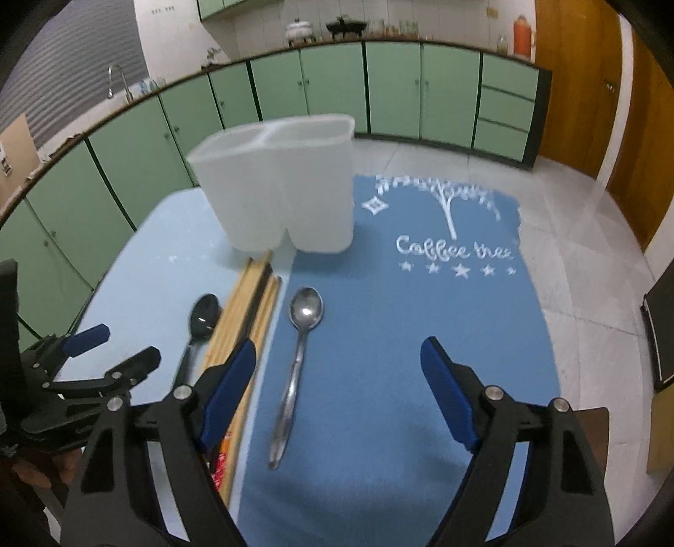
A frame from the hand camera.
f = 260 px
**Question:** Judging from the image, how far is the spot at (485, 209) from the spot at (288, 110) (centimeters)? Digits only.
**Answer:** 195.4

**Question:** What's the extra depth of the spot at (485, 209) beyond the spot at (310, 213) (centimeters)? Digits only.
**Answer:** 6.4

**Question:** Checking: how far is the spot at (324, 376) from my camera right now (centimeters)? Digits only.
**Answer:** 18.4

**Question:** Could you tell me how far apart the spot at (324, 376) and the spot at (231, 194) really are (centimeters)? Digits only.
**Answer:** 17.7

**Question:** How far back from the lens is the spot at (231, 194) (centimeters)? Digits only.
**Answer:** 21.5

